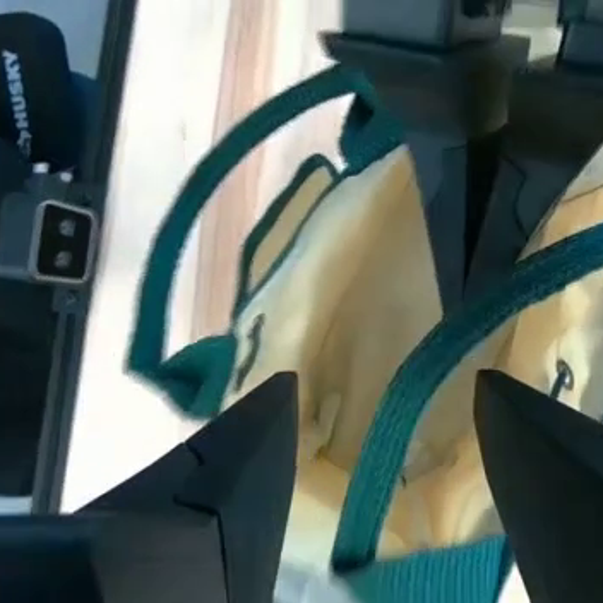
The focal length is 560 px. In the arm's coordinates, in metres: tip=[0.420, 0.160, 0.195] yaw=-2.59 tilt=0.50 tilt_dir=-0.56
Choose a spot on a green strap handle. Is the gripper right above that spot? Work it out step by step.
Green strap handle: pixel (487, 326)
Spot straight below the gripper: (410, 392)
Offset right in the image ≈ 0.017 m
Offset up in the image ≈ 0.015 m
Image right, in the arm's axes = (cos(yaw), sin(yaw)) = (cos(-2.59), sin(-2.59)) = (-0.852, -0.524)
Image up, in the arm's axes = (-sin(yaw), cos(yaw)) = (0.524, -0.852)
Move = offset right · image right + offset up · image up = 0.017 · (-0.852, -0.524) + 0.015 · (0.524, -0.852) = (-0.007, -0.022) m
New position = tip + move = (0.420, 0.160) + (-0.007, -0.022) = (0.413, 0.138) m
Distance to move = √((-0.007)² + (-0.022)²) = 0.023 m
Lined up (within 0.02 m)? 0.023 ≥ 0.02, so no
